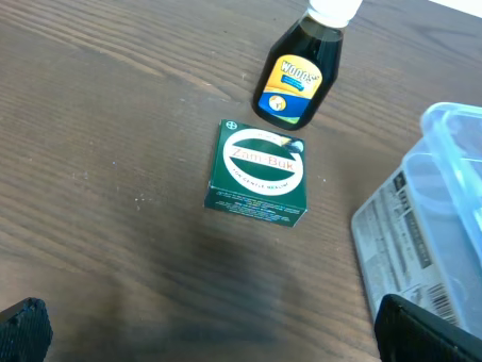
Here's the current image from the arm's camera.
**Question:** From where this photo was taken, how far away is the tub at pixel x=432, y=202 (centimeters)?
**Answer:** ~16cm

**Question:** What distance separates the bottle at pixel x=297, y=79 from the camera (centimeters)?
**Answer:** ~25cm

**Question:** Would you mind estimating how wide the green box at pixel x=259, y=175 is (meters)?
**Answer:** ~0.06m

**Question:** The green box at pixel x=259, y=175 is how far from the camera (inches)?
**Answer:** ~9in

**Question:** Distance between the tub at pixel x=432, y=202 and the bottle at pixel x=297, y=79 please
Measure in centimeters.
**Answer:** ~13cm

